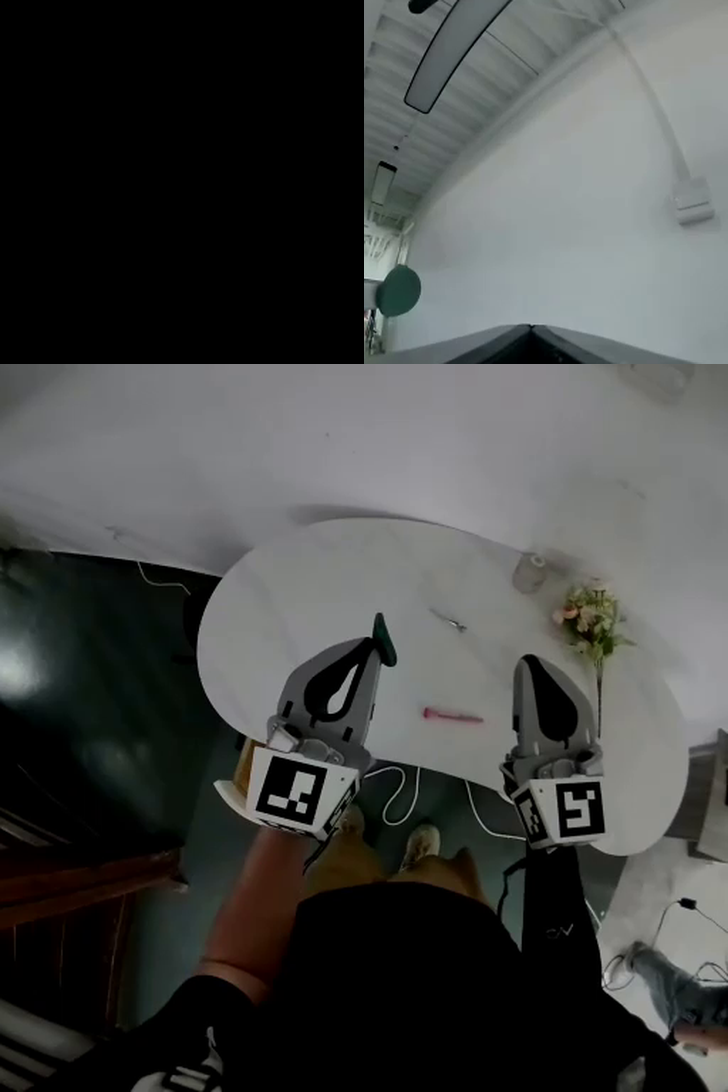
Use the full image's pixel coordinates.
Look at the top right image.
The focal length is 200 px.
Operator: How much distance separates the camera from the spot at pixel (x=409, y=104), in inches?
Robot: 47.6
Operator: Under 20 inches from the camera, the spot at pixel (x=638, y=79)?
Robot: no
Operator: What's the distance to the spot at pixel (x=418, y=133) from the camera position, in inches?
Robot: 74.2
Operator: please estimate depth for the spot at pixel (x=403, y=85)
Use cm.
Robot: 144.1
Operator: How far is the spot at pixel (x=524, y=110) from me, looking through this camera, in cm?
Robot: 131.7
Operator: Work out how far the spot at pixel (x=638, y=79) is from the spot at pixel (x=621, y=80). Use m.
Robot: 0.076
